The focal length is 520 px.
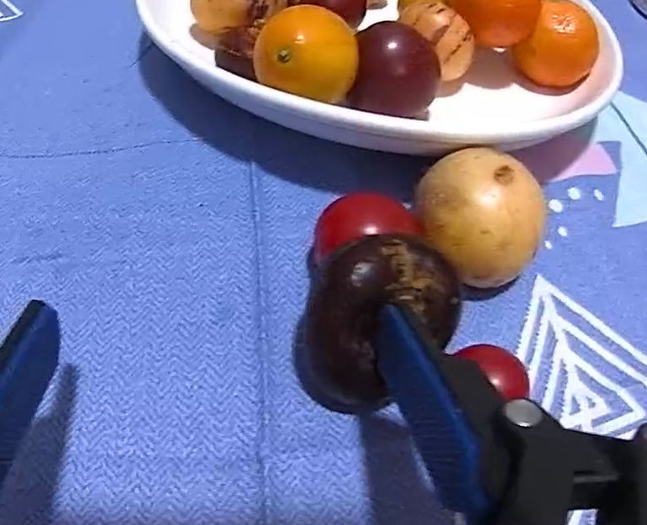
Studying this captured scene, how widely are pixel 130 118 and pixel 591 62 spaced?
0.725 ft

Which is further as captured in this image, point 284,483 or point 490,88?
point 490,88

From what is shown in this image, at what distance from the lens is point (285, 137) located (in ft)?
0.681

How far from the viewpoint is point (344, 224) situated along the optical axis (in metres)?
0.151

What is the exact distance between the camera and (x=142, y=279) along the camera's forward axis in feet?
0.528

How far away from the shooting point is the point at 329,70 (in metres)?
0.165

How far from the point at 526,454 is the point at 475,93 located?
19.1 centimetres

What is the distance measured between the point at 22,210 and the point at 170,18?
0.392 ft

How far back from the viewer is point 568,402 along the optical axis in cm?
14.9

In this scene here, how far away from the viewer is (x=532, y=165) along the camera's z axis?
0.211 m

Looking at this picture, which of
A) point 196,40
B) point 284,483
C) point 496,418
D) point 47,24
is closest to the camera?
point 496,418

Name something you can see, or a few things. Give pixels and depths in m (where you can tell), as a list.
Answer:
- tan round fruit (481, 217): 0.150 m
- dark brown fruit (351, 305): 0.125 m
- white oval plate (393, 128): 0.161 m
- small red tomato (498, 368)

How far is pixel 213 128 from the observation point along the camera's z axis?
0.681 ft

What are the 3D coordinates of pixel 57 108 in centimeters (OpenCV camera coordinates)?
(-12.2, -6.9, 20.8)

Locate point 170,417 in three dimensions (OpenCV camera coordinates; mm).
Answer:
(-41, 44, 136)

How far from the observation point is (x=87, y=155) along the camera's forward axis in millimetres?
192

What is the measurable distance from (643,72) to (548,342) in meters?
0.231

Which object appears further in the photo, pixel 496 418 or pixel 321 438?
pixel 321 438
